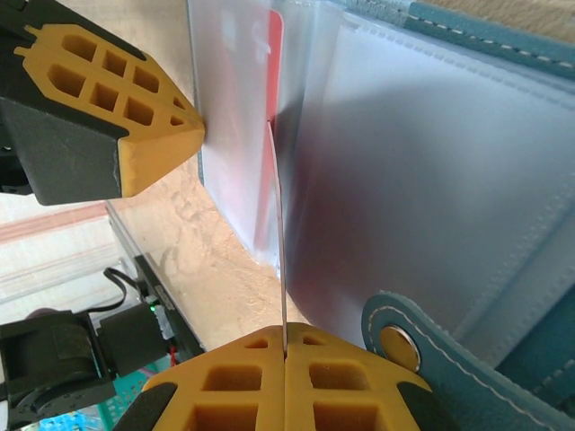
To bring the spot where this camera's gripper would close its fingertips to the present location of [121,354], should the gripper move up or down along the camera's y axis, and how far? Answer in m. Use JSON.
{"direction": "down", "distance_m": 0.100}

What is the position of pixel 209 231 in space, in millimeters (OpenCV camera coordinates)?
(-44, 11, 209)

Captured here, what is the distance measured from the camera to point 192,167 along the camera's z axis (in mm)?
199

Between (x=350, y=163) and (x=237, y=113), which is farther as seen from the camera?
(x=237, y=113)

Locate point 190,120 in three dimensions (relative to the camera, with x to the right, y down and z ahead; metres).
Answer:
(-0.038, -0.037, 0.142)

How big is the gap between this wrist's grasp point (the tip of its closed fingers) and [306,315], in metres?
0.043

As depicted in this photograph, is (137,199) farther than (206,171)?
Yes

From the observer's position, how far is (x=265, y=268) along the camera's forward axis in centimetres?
16.2

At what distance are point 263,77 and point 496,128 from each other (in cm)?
6.6

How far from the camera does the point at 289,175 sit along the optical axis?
0.113m

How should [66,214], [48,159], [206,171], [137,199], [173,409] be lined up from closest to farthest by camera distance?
[173,409] < [48,159] < [206,171] < [137,199] < [66,214]

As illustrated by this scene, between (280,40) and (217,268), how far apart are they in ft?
0.496

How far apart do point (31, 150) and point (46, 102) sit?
0.064 feet

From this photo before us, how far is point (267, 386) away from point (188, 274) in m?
0.231

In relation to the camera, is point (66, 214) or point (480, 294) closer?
point (480, 294)

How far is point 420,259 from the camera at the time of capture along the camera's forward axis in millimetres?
81

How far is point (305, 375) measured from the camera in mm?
66

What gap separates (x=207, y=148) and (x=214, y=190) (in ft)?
0.066

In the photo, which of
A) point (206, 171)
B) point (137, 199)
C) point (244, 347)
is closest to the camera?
point (244, 347)

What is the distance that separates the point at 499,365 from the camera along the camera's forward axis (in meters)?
0.071

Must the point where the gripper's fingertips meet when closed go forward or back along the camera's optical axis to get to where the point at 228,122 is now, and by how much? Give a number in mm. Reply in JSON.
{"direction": "forward", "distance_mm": 37}

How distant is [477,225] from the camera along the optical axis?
6.7 centimetres

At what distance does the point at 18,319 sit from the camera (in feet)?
1.979

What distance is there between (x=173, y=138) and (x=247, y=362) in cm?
9.2

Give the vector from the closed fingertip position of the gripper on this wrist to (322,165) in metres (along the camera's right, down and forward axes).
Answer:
(0.010, -0.047, 0.005)

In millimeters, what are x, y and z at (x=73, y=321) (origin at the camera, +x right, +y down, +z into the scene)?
(-199, 102, 330)

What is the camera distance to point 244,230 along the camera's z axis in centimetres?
14.7
